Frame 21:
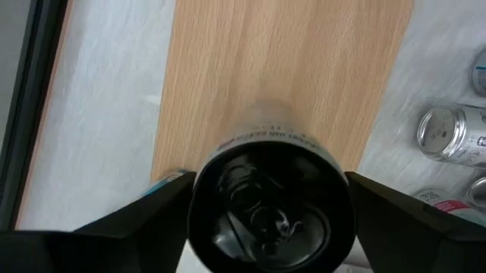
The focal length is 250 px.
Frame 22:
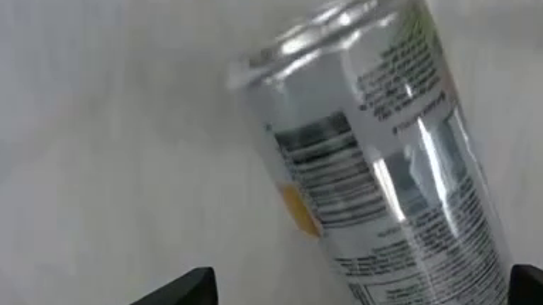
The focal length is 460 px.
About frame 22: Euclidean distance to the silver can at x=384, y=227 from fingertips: 2.2 cm
